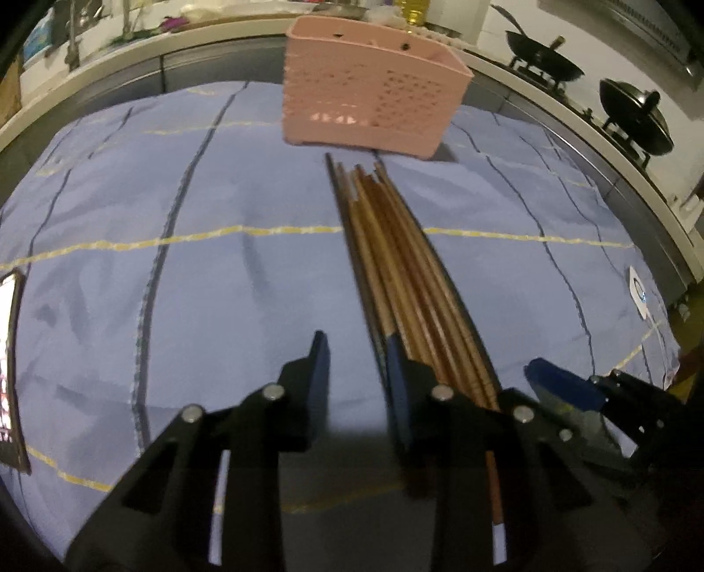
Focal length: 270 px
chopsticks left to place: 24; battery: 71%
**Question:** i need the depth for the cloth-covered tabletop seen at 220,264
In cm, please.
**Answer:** 14.4

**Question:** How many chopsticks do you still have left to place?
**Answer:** 24 chopsticks

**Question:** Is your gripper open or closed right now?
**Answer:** My gripper is open.

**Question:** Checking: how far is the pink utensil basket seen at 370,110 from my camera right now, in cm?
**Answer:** 20.5

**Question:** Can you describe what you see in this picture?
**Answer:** My gripper is over a table covered with a blue cloth with yellow and dark lines, where a bundle of chopsticks lies near a pink basket, with a kitchen counter and stove in the background.

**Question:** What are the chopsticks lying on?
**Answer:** The blue cloth

